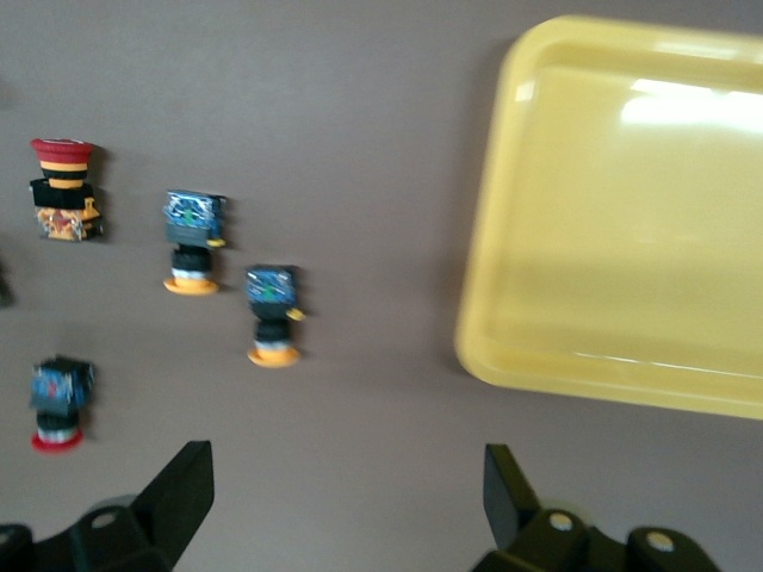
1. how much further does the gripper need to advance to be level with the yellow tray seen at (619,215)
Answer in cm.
The yellow tray seen at (619,215) is 20.0 centimetres ahead.
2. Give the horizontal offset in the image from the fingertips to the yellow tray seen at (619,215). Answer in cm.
I'd say 19.4 centimetres right.
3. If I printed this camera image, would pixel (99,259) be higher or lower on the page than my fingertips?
Pixel (99,259) is higher in the camera image.
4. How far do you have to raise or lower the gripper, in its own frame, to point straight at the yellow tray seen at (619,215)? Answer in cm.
In the gripper's frame, the vertical correction needed to align with the yellow tray seen at (619,215) is 9.3 centimetres up.
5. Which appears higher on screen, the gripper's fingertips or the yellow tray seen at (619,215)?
The yellow tray seen at (619,215) is higher in the shot.
